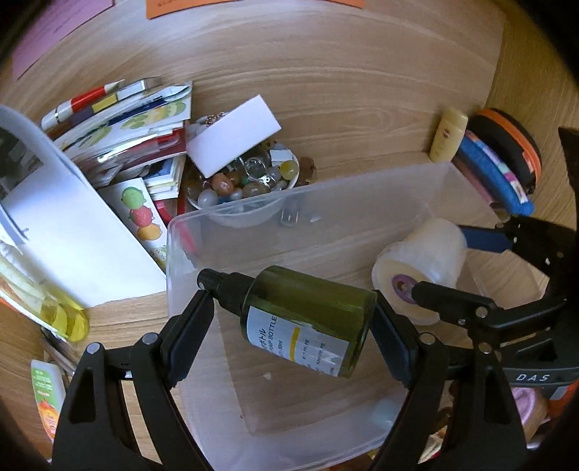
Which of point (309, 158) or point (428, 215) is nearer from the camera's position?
point (428, 215)

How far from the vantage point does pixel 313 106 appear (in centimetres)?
21.9

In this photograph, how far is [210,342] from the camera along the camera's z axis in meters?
0.157

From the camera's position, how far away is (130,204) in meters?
0.121

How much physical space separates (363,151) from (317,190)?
0.605 feet

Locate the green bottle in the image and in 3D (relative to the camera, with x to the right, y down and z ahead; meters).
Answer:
[308, 319], at (0.007, 0.032, 0.081)

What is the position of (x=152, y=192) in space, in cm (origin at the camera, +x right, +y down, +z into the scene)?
(-9.1, -2.7, 12.5)

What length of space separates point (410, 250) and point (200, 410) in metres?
0.192

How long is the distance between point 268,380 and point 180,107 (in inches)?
7.77

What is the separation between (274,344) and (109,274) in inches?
6.21

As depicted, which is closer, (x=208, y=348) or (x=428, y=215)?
(x=208, y=348)

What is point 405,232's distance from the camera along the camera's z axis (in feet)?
0.716

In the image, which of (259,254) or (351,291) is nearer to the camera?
(351,291)

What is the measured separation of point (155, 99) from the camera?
111 mm

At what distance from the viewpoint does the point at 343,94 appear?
215 millimetres

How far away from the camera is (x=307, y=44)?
0.160m

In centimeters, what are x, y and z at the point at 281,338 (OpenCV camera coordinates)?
(-0.4, 4.2, 8.3)

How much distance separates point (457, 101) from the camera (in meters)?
0.245
